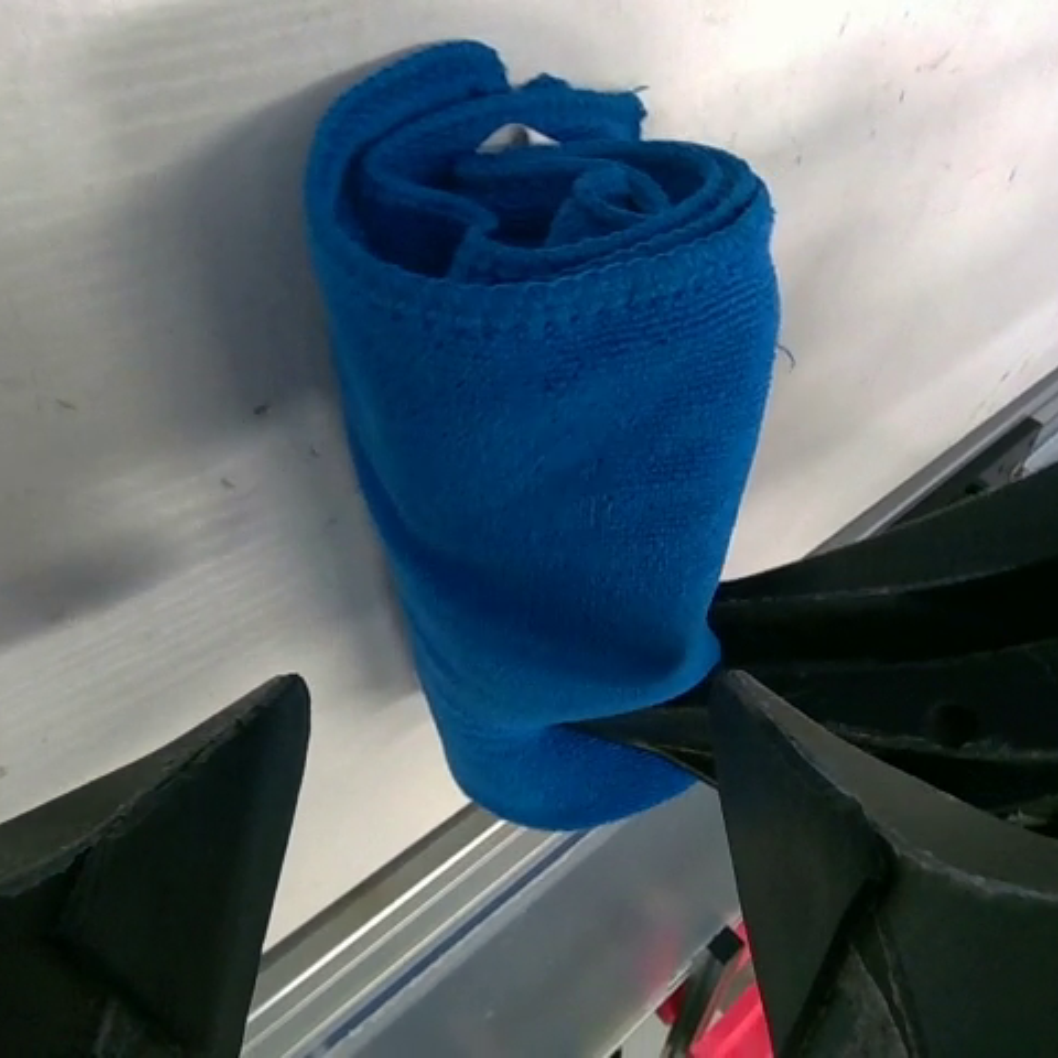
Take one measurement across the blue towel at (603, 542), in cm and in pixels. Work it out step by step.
Actual size ≈ 15.1 cm
Endpoints: (512, 88), (656, 801)
Size in the image = √((656 − 512)² + (801 − 88)²) = 727 px
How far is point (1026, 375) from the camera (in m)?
0.495
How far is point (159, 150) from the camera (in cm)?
11.9
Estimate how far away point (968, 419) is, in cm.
46.2
